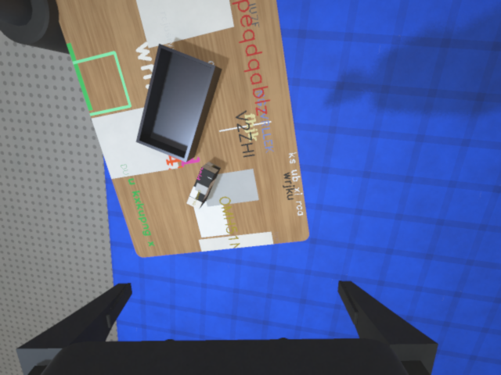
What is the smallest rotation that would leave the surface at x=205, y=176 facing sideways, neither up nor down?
90 degrees
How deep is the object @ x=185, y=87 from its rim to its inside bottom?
3.4 centimeters
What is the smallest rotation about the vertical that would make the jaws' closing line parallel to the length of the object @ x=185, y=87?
69 degrees
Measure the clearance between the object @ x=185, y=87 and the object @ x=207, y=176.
2.2 centimeters
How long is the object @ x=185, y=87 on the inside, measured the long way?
12.4 centimeters
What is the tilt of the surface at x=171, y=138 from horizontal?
0 degrees
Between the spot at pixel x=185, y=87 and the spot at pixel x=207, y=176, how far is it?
12.8 centimeters
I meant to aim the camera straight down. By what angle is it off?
19 degrees
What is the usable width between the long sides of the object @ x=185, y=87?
6.8 centimeters
